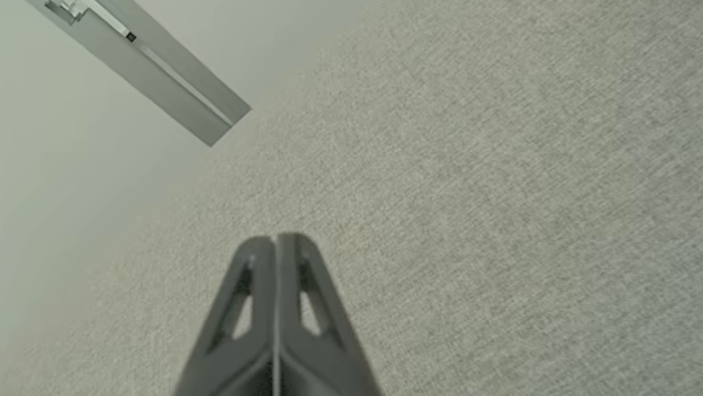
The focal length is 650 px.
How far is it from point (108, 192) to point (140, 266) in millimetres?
443

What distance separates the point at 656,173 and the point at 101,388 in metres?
0.296

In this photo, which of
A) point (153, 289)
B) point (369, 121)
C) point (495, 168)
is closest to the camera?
point (495, 168)

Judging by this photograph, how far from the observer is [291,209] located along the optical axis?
330 mm

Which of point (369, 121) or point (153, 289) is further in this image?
point (153, 289)

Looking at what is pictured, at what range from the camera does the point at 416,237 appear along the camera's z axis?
260 millimetres

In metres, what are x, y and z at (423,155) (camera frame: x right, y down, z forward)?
(0.030, -0.018, 0.288)

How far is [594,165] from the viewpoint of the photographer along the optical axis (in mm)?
229

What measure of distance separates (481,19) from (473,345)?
0.567 ft

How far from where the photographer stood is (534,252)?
22.3 centimetres

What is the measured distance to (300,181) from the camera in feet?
1.123

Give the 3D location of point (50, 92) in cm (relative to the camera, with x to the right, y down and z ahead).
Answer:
(-36.0, -12.7, 73.2)

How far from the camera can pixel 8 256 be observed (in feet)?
2.766

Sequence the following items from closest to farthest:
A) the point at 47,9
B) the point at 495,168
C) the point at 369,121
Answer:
1. the point at 495,168
2. the point at 369,121
3. the point at 47,9

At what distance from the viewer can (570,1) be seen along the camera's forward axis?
11.34 inches

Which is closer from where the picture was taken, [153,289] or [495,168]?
[495,168]

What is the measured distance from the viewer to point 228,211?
37.8cm

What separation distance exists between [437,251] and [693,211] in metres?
0.084

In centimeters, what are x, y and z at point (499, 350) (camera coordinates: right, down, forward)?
(4.5, 4.8, 21.0)

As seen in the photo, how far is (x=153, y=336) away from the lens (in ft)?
1.136

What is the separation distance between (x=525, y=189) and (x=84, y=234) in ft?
2.440

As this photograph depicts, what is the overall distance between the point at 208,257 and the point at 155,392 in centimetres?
8.0
